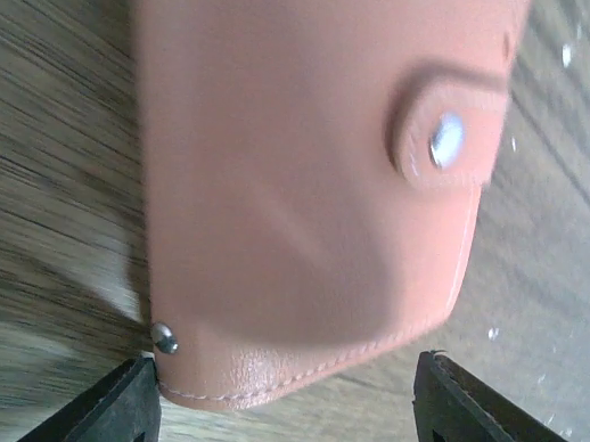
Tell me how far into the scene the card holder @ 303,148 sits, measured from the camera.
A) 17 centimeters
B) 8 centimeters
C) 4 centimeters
B

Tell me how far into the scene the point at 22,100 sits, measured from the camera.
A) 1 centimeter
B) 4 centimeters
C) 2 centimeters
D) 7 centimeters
D

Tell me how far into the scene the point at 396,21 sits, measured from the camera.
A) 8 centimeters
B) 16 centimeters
A

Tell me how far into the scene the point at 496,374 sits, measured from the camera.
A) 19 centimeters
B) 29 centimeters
A

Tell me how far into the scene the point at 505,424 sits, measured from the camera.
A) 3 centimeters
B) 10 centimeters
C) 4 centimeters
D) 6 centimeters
D

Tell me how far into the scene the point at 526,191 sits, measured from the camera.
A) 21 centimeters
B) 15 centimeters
B

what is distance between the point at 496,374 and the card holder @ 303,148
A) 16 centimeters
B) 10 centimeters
A

